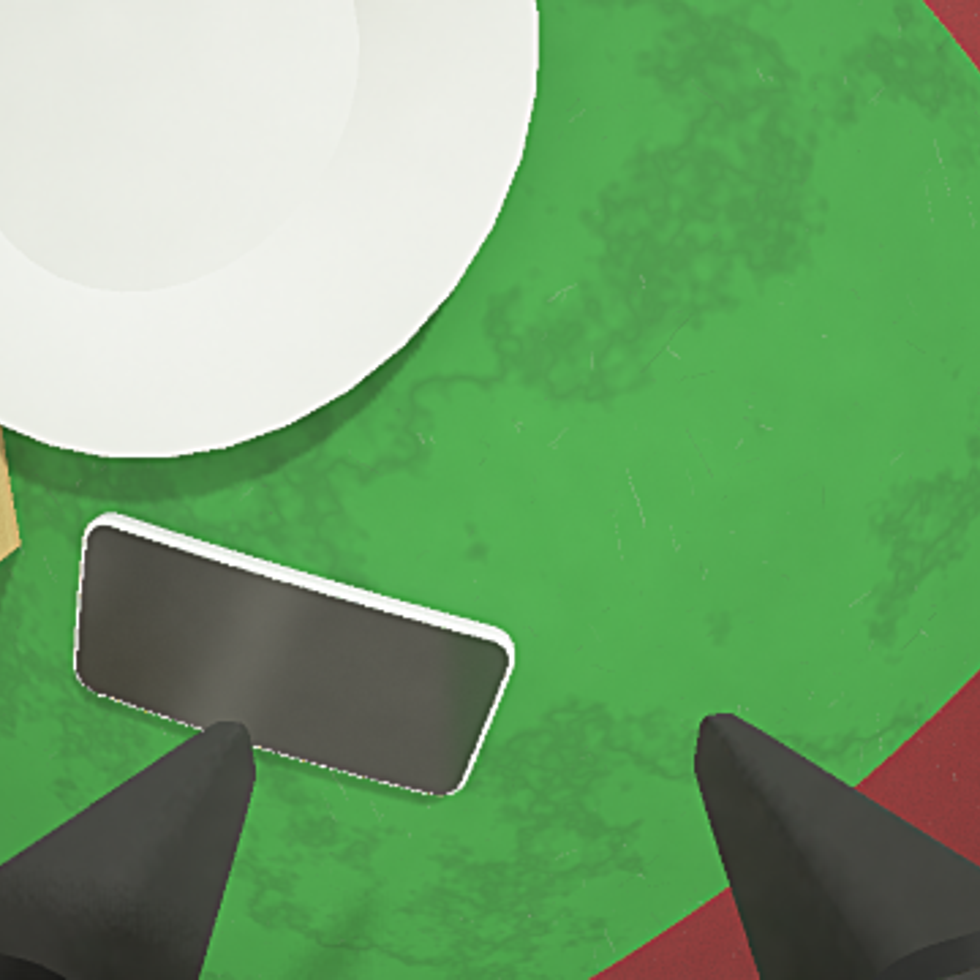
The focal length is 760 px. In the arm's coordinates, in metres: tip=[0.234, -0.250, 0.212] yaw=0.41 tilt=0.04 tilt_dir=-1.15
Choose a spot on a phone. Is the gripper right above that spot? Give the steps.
Phone: pixel (284, 657)
Where the gripper would land: (471, 535)
Gap right in the image: about -0.067 m
Gap up in the image: about -0.042 m
Image right, in the arm's axes = (cos(yaw), sin(yaw)) = (cos(0.41), sin(0.41)) = (0.917, 0.399)
Image up, in the arm's axes = (-sin(yaw), cos(yaw)) = (-0.399, 0.917)
Move = gap right * image right + gap up * image up = -0.067 * (0.917, 0.399) + (-0.042) * (-0.399, 0.917) = (-0.045, -0.065) m
New position = tip + move = (0.234, -0.250) + (-0.045, -0.065) = (0.189, -0.315) m
Distance to move = sqrt((-0.045)^2 + (-0.065)^2) = 0.079 m
Lined up (within 0.02 m)? 0.079 >= 0.02, so no
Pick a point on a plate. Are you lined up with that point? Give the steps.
Plate: pixel (175, 197)
Where the gripper would land: (471, 535)
Gap right in the image: about -0.090 m
Gap up in the image: about 0.116 m
Image right, in the arm's axes = (cos(yaw), sin(yaw)) = (cos(0.41), sin(0.41)) = (0.917, 0.399)
Image up, in the arm's axes = (-sin(yaw), cos(yaw)) = (-0.399, 0.917)
Move = gap right * image right + gap up * image up = -0.090 * (0.917, 0.399) + 0.116 * (-0.399, 0.917) = (-0.129, 0.070) m
New position = tip + move = (0.234, -0.250) + (-0.129, 0.070) = (0.105, -0.180) m
Distance to move = sqrt((-0.129)^2 + 0.070^2) = 0.147 m
Lined up (within 0.02 m)? 0.147 >= 0.02, so no
